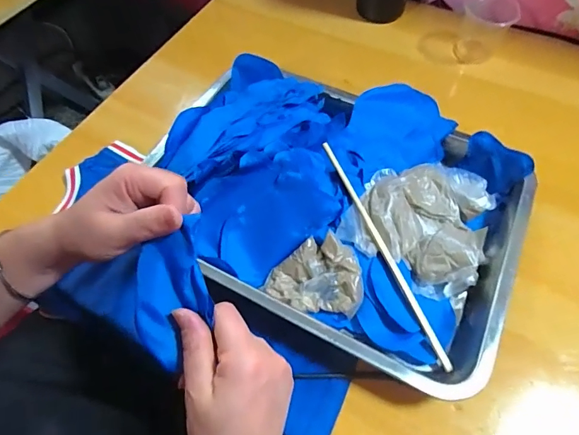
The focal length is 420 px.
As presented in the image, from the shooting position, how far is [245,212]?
0.40m

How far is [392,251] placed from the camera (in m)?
0.39

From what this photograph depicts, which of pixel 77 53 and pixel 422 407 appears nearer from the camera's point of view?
pixel 422 407

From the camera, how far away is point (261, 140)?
0.41m

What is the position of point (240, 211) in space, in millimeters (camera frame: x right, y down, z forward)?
(-47, -6, 400)

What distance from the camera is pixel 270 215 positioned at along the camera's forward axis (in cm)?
39.9

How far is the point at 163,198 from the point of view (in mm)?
276

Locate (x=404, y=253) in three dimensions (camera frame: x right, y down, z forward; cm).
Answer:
(10.4, 3.2, 39.1)

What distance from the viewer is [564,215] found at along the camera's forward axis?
0.47 meters

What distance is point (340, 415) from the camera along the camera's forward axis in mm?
351

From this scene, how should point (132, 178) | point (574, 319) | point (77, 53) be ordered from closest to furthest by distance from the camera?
point (132, 178)
point (574, 319)
point (77, 53)

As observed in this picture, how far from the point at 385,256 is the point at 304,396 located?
0.456ft

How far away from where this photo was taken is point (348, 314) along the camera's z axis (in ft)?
1.23

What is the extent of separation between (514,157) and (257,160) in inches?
10.37

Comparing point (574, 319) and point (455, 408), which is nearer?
point (455, 408)

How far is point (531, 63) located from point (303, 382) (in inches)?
20.17

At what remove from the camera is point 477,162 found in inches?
18.00

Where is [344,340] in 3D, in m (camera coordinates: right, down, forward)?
(0.042, 0.096, 0.337)

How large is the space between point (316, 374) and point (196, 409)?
0.438 feet

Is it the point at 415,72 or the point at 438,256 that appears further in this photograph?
the point at 415,72

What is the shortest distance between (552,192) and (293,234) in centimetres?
30.9

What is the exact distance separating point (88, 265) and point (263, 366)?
252mm

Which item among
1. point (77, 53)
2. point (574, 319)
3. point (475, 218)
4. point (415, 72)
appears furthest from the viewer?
point (77, 53)
